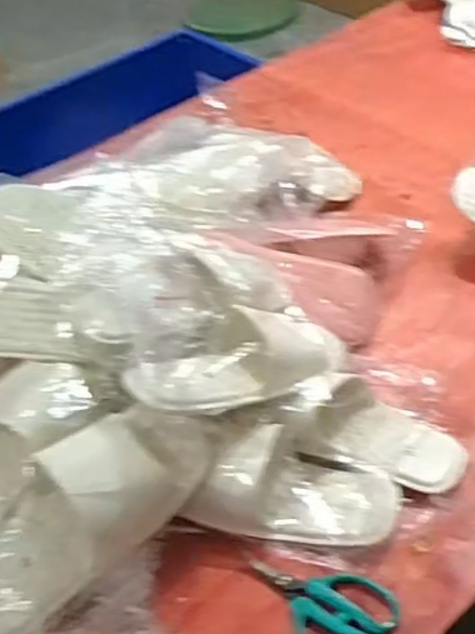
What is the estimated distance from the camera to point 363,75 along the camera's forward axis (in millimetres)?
1278

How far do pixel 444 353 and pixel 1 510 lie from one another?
47.3cm

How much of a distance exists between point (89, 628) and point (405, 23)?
118.3 cm

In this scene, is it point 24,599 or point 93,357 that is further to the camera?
point 93,357

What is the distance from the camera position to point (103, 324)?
0.705 meters

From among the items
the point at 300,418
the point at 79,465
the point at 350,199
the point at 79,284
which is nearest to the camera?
the point at 79,465

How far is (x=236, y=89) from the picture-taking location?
1243 millimetres

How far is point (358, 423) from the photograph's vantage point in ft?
2.308

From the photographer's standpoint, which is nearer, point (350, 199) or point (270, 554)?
point (270, 554)

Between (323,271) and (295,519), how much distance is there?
0.971ft

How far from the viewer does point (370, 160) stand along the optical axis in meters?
1.123

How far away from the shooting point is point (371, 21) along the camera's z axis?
1.426 metres

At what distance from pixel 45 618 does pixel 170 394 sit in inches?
8.32

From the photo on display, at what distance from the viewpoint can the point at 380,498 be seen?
0.642m

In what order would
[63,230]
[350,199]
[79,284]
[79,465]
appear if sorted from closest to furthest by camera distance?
1. [79,465]
2. [79,284]
3. [63,230]
4. [350,199]

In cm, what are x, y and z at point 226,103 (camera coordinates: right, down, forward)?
(-0.8, -33.0, 122.5)

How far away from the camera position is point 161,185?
0.955m

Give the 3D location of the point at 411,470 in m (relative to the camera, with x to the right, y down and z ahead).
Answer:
(0.167, 0.148, 0.677)

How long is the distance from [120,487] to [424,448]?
289 mm

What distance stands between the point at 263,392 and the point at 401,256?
318 millimetres

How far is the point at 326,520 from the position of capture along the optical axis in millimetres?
640

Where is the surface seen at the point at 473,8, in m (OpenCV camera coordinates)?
(0.413, -0.529, 1.296)
